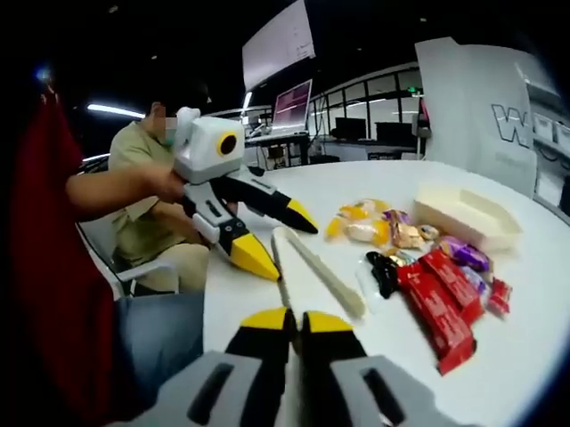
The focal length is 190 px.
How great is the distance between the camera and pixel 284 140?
709mm

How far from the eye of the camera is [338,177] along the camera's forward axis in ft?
1.591

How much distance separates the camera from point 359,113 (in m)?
3.640

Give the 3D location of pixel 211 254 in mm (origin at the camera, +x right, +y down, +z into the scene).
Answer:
(-97, 36, 200)

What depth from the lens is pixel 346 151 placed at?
7.527 ft

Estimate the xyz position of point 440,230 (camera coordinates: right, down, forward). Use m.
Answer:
(0.180, 0.008, 0.181)

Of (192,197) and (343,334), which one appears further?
(192,197)

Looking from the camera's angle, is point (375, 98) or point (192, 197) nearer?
point (192, 197)

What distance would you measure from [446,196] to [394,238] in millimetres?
227

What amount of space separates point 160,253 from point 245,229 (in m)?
0.590

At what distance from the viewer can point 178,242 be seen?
622mm

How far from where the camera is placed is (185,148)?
0.521 ft

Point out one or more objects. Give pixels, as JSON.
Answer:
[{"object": "seated person", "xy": [147, 205]}, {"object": "cream boat-shaped container", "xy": [468, 216]}]

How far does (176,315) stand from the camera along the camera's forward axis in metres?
0.225

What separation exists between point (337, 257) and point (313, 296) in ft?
0.187

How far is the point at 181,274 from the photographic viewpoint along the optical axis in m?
0.502

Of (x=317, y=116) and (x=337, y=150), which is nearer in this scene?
(x=337, y=150)

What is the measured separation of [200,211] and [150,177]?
0.128 meters
